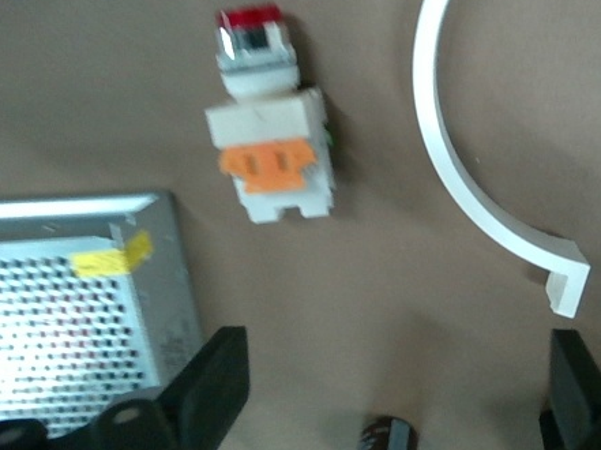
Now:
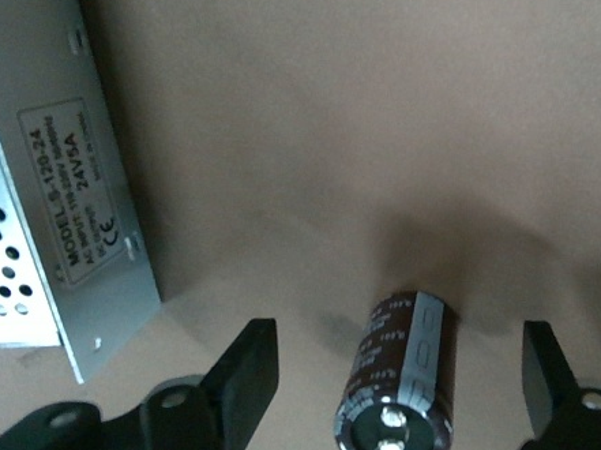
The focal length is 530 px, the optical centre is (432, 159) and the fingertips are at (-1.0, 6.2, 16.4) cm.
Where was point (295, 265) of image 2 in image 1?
[314, 399]
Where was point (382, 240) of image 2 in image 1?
[371, 383]
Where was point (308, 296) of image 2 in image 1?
[322, 418]
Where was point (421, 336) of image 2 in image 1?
out of view
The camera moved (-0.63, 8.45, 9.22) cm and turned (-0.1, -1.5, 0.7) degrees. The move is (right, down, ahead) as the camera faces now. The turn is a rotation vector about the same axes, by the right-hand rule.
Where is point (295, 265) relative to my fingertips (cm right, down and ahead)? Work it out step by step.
In image 1: (314, 399)
Lens distortion: small
Corrected for the turn = (314, 399) rotated by (0.1, 1.5, -0.7) degrees = (331, 398)
Parallax in y = 398 − 265 = 133 px
Pixels from centre = 398 − 159 = 239 px
Depth = (focal length × move down − pixels from centre × move ahead) / parallax = (530 × 8.45 − 239 × 9.22) / 133 = (4478.5 − 2203.58) / 133 = 2274.92 / 133 = 17.1 cm
Right of the camera = (x − centre x) × depth / focal length = (295 − 432) × 17.1 / 530 = -4.4 cm
Down from the camera = (y − centre y) × depth / focal length = (265 − 159) × 17.1 / 530 = 3.4 cm
Offset = (right, down, depth) − fingertips = (-4.4, 3.4, 17.1) − (-1.0, 6.2, 16.4) = (-3.4, -2.8, 0.7) cm
Between the fingers? no
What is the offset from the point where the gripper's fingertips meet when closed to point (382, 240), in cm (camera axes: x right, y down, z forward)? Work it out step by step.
In image 1: (371, 383)
Lens distortion: small
Corrected for the turn = (371, 383) rotated by (0.1, 1.5, -0.7) degrees = (388, 382)
Parallax in y = 382 − 240 = 142 px
Pixels from centre = 382 − 159 = 223 px
Depth = (focal length × move down − pixels from centre × move ahead) / parallax = (530 × 8.45 − 223 × 9.22) / 142 = (4478.5 − 2056.06) / 142 = 2422.44 / 142 = 17.1 cm
Right of the camera = (x − centre x) × depth / focal length = (382 − 432) × 17.1 / 530 = -1.6 cm
Down from the camera = (y − centre y) × depth / focal length = (240 − 159) × 17.1 / 530 = 2.6 cm
Offset = (right, down, depth) − fingertips = (-1.6, 2.6, 17.1) − (-1.0, 6.2, 16.4) = (-0.6, -3.6, 0.7) cm
Between the fingers? no
